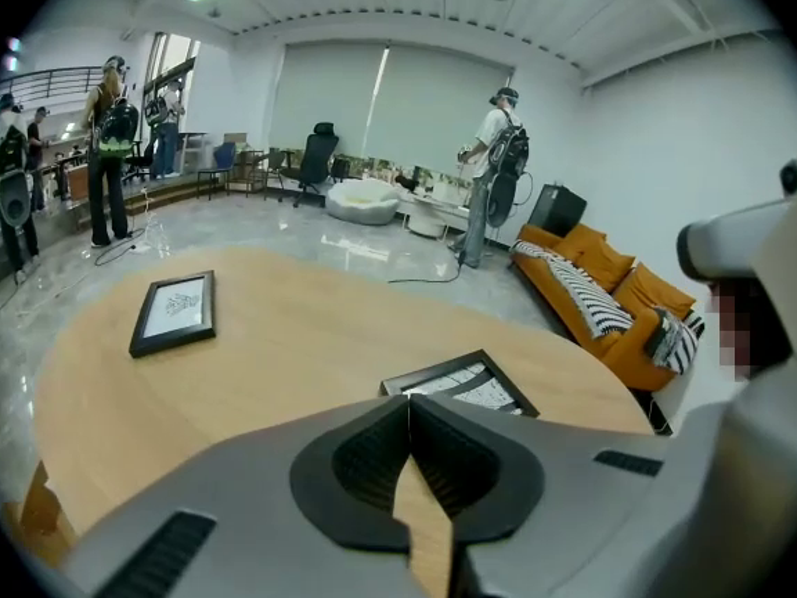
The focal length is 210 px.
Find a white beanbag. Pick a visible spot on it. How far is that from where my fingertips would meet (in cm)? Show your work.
Where the fingertips would meet: at (422, 392), depth ≈ 11.0 cm
White beanbag: at (363, 201), depth ≈ 228.5 cm
Forward = object depth − fingertip depth = 228.5 − 11.0 = 217.5 cm
Right of the fingertips ≈ -53.9 cm
Down from the fingertips ≈ -117.1 cm
Total distance = √(forward² + right² + down²) = √(217.5² + (-53.9)² + (-117.1)²) = 252.8 cm
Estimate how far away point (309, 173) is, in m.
2.341
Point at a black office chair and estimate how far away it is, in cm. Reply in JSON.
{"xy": [320, 155], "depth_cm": 235.5}
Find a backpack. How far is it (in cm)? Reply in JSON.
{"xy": [496, 169], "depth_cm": 143.4}
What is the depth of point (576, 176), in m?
2.060
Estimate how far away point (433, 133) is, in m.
2.411
